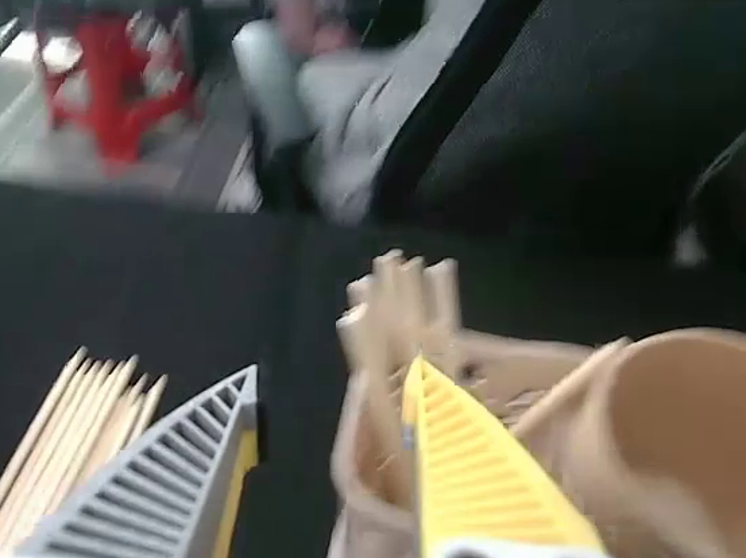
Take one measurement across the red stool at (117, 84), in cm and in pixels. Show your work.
Real span ≈ 34.4 cm
Edges: (105, 15), (131, 161)
Apparent span = √((131 − 105)² + (161 − 15)²) = 148 px
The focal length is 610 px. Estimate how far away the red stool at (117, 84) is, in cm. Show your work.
Distance = focal length × real span ÷ apparent span = 610 × 34.4 ÷ 148 = 141.8 cm
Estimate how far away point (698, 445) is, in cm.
20.2
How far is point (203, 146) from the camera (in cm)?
159.7
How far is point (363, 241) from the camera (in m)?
0.465
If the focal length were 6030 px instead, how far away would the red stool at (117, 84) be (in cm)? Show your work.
Distance = focal length × real span ÷ apparent span = 6030 × 34.4 ÷ 148 = 1401.6 cm
